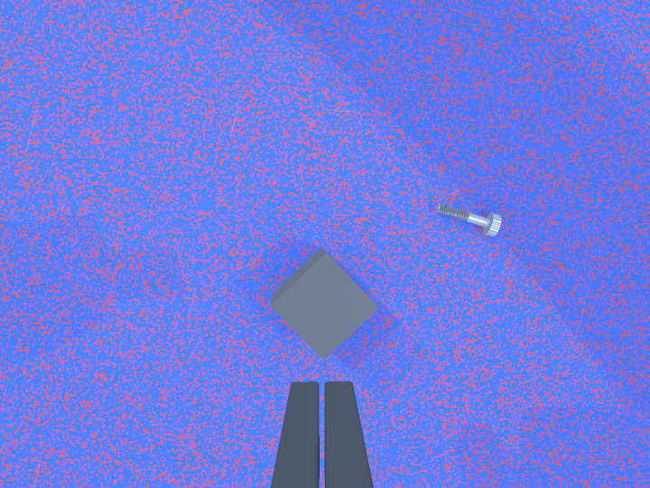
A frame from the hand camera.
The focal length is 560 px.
How far in front of the end effector tip, along its axis, is point (249, 252)? In centimeters, please. Roughly is fine.
Answer: The fingertips would draw even with point (249, 252) after a forward move of 13 cm.
Is the arm lined up on the bolt, give or take 4.4 cm?
Answer: No
What's the distance between the gripper's fingertips and the cube? In centimeters, please. Roughly is fine.
Answer: The distance from the fingertips to the cube is 11 cm.
gripper pushed 20 cm where it points... still short of the bolt?
Answer: No
From the wrist camera view, how far is point (592, 31) from the fingertips? In centimeters, please. Roughly is fine.
Answer: Measured at the fingertips, my distance to point (592, 31) is 22 cm.
distance from fingertips to point (398, 259)? In centimeters, please. Roughly is fine.
Answer: The distance separating point (398, 259) from the fingertips is 15 cm.
I'm aiming for point (249, 252): left or right from here?
Answer: Point (249, 252) is positioned to the gripper's left.
